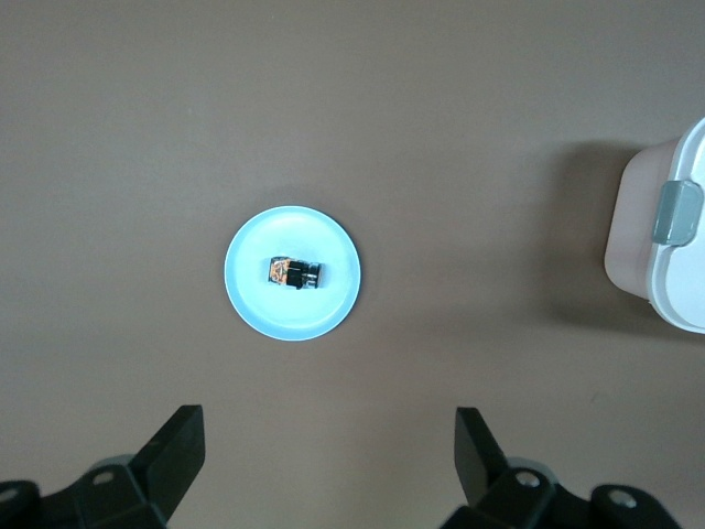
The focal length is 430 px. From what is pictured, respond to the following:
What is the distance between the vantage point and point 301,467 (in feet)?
2.097

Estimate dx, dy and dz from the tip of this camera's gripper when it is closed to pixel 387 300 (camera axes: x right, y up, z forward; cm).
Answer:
(5.4, 1.8, 44.0)

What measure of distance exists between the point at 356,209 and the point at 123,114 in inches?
13.45

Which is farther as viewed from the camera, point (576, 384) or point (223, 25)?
point (576, 384)

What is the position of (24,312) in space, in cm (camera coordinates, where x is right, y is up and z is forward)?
(-48.1, -6.3, 61.4)

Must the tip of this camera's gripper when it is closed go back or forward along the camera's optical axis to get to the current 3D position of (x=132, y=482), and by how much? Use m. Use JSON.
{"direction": "back", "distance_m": 0.059}

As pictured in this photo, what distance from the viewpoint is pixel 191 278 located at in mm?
605

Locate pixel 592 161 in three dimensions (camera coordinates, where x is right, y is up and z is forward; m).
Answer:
(0.320, 0.146, 0.574)

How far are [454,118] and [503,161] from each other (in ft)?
0.291

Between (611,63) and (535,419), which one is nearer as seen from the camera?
(611,63)

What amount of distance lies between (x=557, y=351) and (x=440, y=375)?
172mm

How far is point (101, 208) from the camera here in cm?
59.3

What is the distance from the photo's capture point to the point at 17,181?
0.590m

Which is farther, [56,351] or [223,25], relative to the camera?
[56,351]

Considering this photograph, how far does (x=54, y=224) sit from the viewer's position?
1.959 feet

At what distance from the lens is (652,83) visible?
1.836 feet

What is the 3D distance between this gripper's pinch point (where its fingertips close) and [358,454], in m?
0.518

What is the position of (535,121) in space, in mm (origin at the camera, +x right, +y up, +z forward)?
(241, 198, 569)

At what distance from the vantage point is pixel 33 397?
0.629 metres

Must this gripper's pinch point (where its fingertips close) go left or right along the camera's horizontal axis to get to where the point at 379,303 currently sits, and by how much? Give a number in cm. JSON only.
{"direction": "right", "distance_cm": 4.3}

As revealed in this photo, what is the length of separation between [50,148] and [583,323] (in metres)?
0.784

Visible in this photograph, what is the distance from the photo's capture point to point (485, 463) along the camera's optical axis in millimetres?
115

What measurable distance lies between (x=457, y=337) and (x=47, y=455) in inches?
25.17

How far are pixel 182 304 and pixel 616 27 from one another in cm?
69.5

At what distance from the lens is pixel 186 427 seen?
0.444 ft
